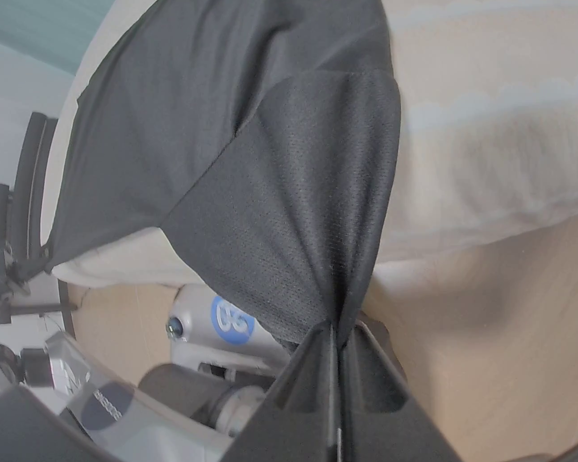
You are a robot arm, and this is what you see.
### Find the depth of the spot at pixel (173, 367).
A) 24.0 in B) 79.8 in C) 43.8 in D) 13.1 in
D

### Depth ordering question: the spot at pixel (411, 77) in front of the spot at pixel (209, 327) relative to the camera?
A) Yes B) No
A

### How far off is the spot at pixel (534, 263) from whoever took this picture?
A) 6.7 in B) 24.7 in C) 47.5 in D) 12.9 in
D

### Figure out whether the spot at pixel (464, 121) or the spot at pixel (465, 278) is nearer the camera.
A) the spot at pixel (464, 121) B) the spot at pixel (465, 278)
A

